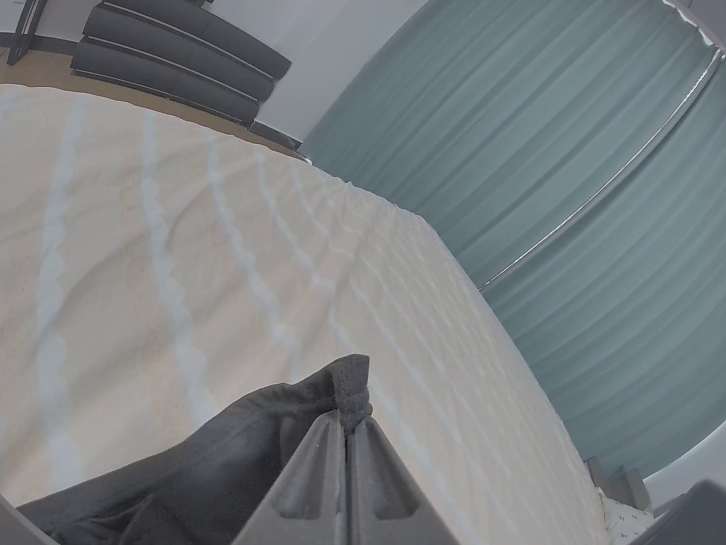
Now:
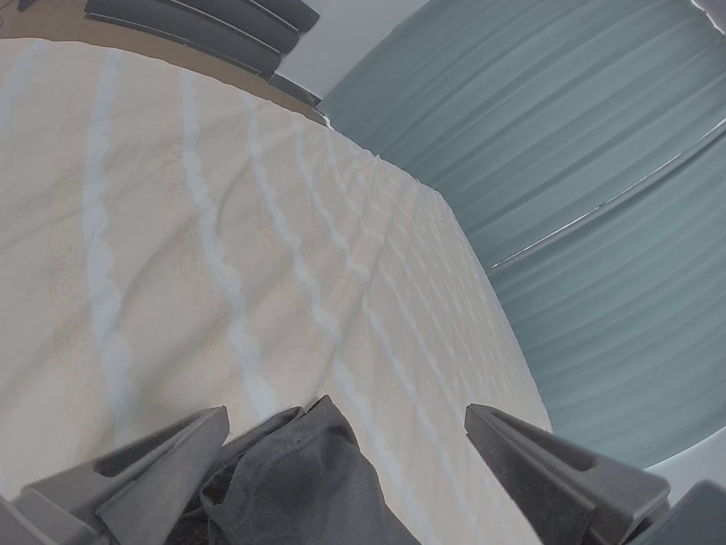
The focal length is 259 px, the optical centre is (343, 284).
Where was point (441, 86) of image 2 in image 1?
[413, 115]
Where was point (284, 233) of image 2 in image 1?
[239, 250]
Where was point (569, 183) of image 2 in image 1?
[549, 189]
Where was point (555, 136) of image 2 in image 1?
[529, 145]
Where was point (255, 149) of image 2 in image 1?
[214, 176]
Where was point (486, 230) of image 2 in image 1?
[475, 248]
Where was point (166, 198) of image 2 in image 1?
[120, 219]
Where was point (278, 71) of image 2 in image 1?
[258, 119]
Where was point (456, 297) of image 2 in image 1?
[445, 312]
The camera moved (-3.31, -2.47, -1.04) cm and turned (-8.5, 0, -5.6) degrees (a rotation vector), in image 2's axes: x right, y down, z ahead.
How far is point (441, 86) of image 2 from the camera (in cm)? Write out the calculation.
Match in image 1: (413, 115)
Lens distortion: too large to triangulate
Depth ≈ 130.0 cm
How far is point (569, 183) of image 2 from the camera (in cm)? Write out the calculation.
Match in image 1: (549, 189)
Lens distortion: too large to triangulate
Depth ≈ 100.8 cm
